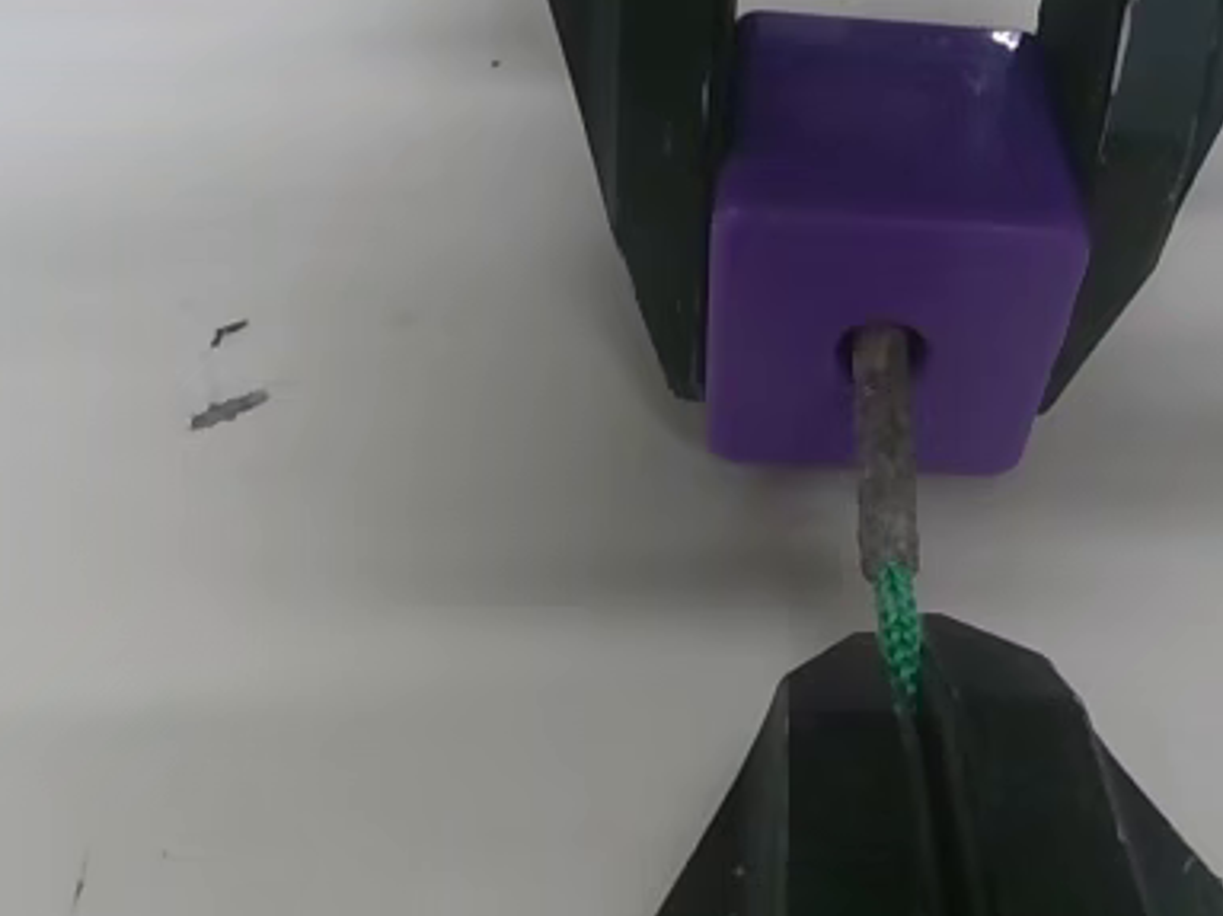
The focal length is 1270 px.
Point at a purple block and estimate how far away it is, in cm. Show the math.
Position in the image: (898, 186)
Opposite edges: (712, 234), (1088, 259)
Span in the image = sqrt((1088 - 712)**2 + (259 - 234)**2) = 377 px
Real span ~ 2.8 cm
Distance = focal length * real span / span in the image = 1270 * 2.8 / 377 = 9.4 cm
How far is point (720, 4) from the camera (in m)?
0.09
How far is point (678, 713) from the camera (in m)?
0.11
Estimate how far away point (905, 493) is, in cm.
10.1
